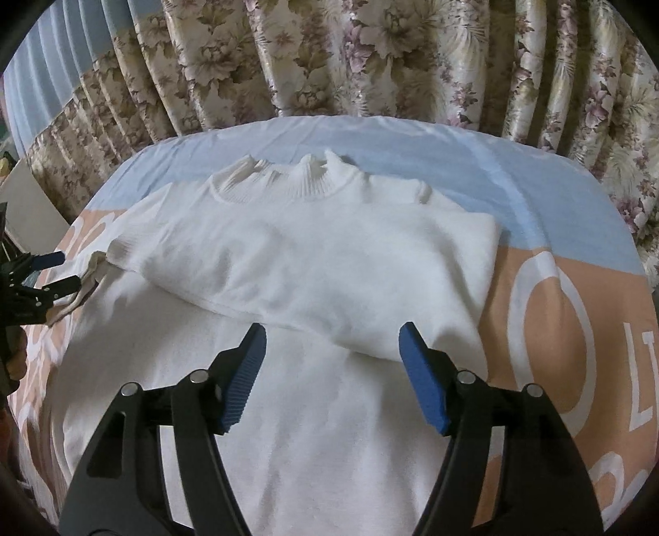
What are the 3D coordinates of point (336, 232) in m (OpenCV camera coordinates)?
(0.006, -0.026, 0.207)

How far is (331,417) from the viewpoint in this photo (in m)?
0.126

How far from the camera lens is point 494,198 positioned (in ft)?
0.707

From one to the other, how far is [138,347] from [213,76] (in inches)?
25.52

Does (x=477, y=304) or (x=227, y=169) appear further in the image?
(x=227, y=169)

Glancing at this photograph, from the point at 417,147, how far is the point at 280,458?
0.338m

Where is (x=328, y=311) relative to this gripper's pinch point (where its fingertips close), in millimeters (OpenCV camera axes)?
(-2, -6, 32)

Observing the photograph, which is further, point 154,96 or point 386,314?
point 154,96

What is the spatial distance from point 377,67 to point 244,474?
1.951 ft

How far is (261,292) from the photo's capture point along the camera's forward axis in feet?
0.598

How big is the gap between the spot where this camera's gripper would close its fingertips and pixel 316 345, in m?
0.031

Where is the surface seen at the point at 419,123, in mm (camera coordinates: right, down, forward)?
(136, -213, 327)

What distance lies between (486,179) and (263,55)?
546 millimetres

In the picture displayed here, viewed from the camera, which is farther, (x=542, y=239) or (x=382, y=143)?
(x=382, y=143)

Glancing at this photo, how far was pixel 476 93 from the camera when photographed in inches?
13.86

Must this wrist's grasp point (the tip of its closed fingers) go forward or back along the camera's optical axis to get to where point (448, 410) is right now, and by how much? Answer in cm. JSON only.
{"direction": "back", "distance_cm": 7.1}

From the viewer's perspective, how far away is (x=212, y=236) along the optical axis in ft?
0.749

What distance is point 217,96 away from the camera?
0.518 m

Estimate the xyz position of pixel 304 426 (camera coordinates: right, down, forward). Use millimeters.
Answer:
(-15, 94, 124)

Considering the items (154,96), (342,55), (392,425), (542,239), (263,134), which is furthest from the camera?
(154,96)

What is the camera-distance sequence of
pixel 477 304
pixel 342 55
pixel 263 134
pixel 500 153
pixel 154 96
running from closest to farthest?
pixel 477 304, pixel 500 153, pixel 263 134, pixel 342 55, pixel 154 96

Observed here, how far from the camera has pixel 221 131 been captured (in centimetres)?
40.8

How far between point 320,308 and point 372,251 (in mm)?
60

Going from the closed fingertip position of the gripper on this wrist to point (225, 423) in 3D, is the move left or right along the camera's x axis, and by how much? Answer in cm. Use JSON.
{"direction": "left", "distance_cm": 3.1}

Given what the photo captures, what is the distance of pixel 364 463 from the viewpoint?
105 millimetres

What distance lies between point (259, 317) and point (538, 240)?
248 millimetres

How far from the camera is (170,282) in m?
0.200
